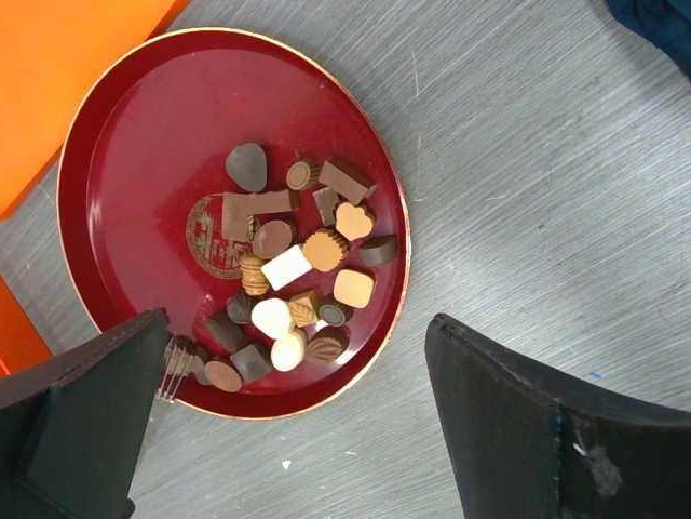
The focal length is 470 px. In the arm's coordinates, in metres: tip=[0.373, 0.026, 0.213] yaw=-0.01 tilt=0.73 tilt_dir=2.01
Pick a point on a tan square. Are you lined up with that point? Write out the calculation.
Tan square: pixel (305, 302)
Spot straight below the gripper: (395, 232)
Offset right in the image ≈ -0.064 m
Offset up in the image ≈ -0.056 m
Image right, in the arm's axes = (cos(yaw), sin(yaw)) = (cos(-0.01), sin(-0.01)) = (1.000, -0.010)
Image up, in the arm's axes = (-sin(yaw), cos(yaw)) = (0.010, 1.000)
Move = offset right × image right + offset up × image up = -0.064 × (1.000, -0.010) + (-0.056) × (0.010, 1.000) = (-0.065, -0.055) m
Goal = tip + move = (0.373, 0.026) + (-0.065, -0.055) = (0.308, -0.029) m
Length of the move = √((-0.065)² + (-0.055)²) = 0.085 m
Lined up (within 0.02 m)? 0.085 ≥ 0.02, so no
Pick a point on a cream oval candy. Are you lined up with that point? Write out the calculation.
Cream oval candy: pixel (288, 348)
Spot straight below the gripper: (395, 232)
Offset right in the image ≈ -0.080 m
Offset up in the image ≈ -0.097 m
Image right, in the arm's axes = (cos(yaw), sin(yaw)) = (cos(-0.01), sin(-0.01)) = (1.000, -0.010)
Image up, in the arm's axes = (-sin(yaw), cos(yaw)) = (0.010, 1.000)
Move = offset right × image right + offset up × image up = -0.080 × (1.000, -0.010) + (-0.097) × (0.010, 1.000) = (-0.081, -0.096) m
Goal = tip + move = (0.373, 0.026) + (-0.081, -0.096) = (0.292, -0.070) m
Length of the move = √((-0.081)² + (-0.096)²) = 0.126 m
Lined up (within 0.02 m)? 0.126 ≥ 0.02, so no
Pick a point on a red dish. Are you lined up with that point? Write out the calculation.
Red dish: pixel (213, 89)
Spot straight below the gripper: (395, 232)
Offset right in the image ≈ -0.141 m
Offset up in the image ≈ 0.100 m
Image right, in the arm's axes = (cos(yaw), sin(yaw)) = (cos(-0.01), sin(-0.01)) = (1.000, -0.010)
Image up, in the arm's axes = (-sin(yaw), cos(yaw)) = (0.010, 1.000)
Move = offset right × image right + offset up × image up = -0.141 × (1.000, -0.010) + 0.100 × (0.010, 1.000) = (-0.140, 0.101) m
Goal = tip + move = (0.373, 0.026) + (-0.140, 0.101) = (0.233, 0.127) m
Length of the move = √((-0.140)² + 0.101²) = 0.173 m
Lined up (within 0.02 m)? 0.173 ≥ 0.02, so no
